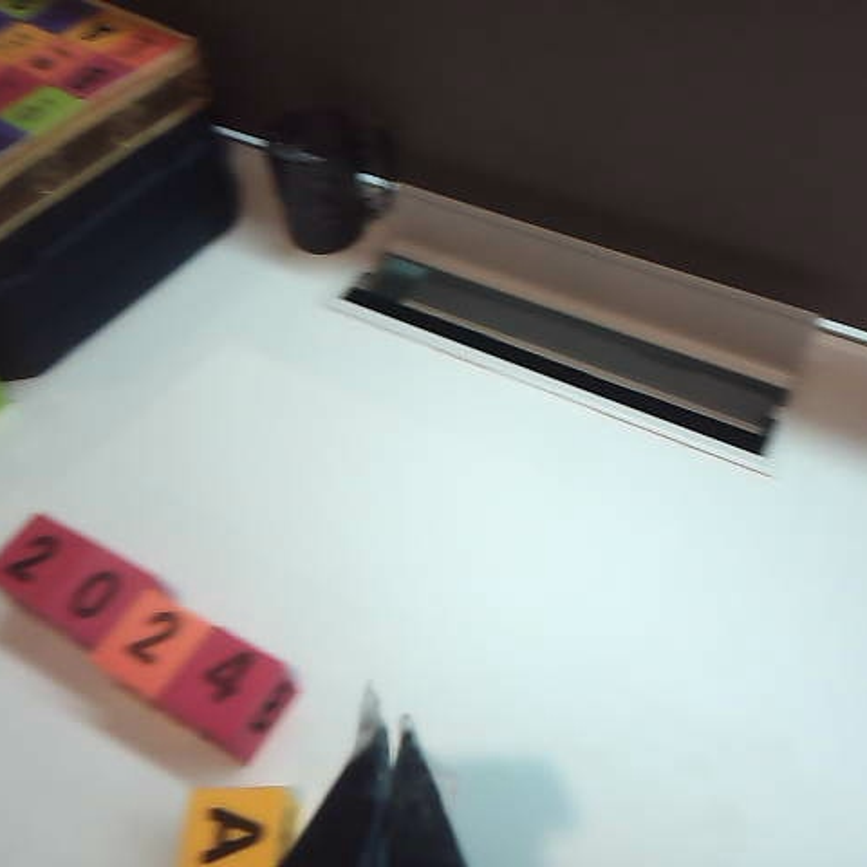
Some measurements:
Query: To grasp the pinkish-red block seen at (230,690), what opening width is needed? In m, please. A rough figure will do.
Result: 0.06 m
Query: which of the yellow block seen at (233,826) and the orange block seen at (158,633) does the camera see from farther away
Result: The orange block
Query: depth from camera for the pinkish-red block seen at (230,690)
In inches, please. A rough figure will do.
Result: 18 in
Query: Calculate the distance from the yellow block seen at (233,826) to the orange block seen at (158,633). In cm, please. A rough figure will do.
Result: 12 cm
